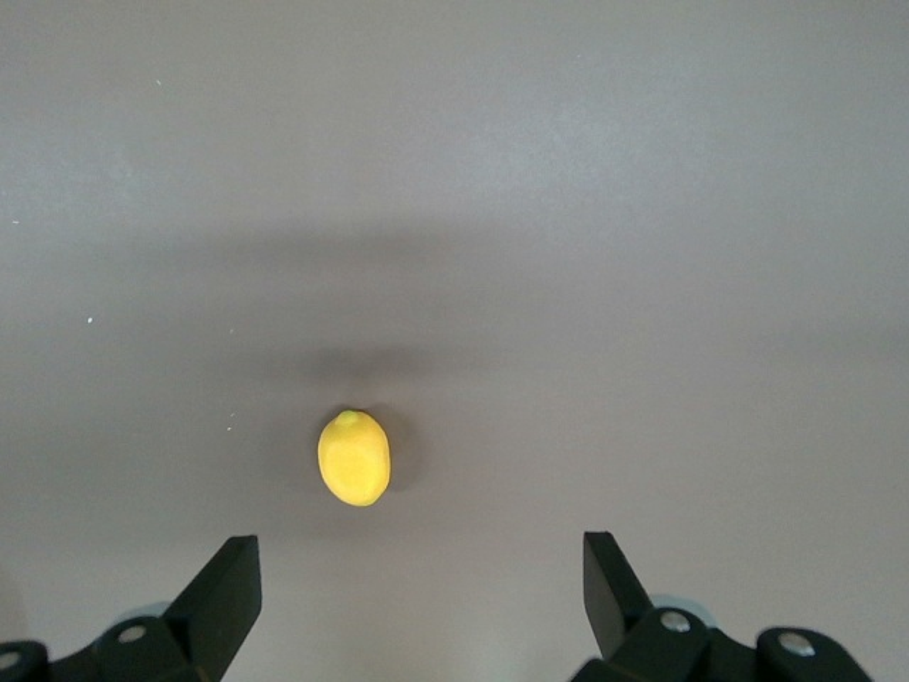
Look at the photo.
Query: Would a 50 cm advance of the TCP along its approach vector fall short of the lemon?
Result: no
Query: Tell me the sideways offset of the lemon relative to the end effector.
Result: 7.7 cm to the left
